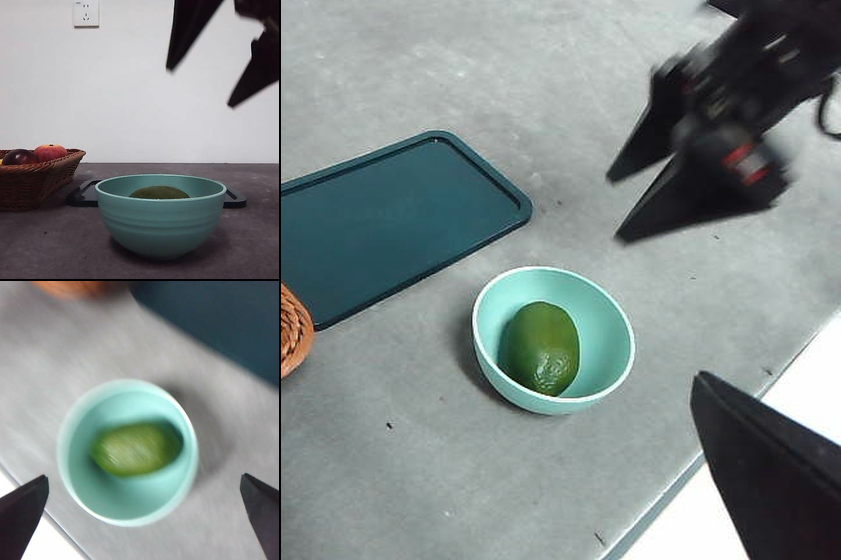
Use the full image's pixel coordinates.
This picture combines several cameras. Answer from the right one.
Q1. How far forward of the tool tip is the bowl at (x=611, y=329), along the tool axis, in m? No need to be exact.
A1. 0.30 m.

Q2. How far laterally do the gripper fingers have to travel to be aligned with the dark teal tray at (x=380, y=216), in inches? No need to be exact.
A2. Left by 4 in.

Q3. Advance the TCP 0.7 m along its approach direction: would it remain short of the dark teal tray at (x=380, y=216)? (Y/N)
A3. N.

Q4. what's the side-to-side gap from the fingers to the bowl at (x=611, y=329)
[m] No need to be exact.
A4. Right by 0.10 m.

